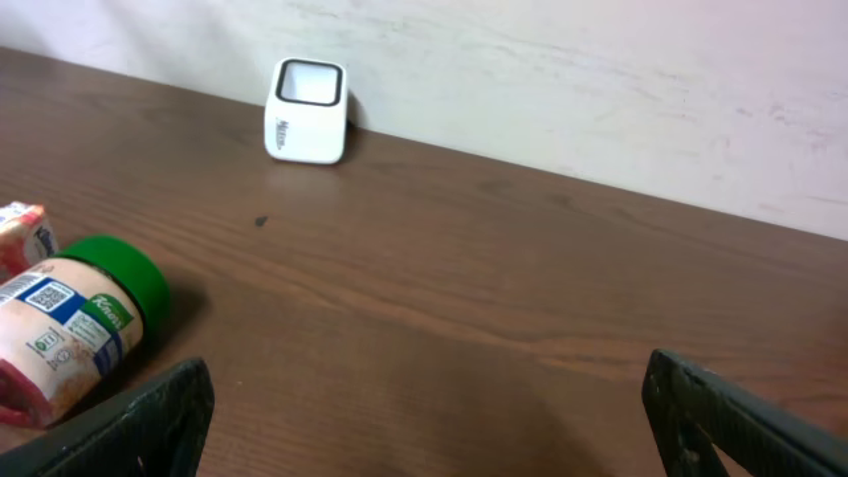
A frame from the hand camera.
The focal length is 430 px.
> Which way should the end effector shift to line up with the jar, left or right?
Left
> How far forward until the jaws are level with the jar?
10 centimeters
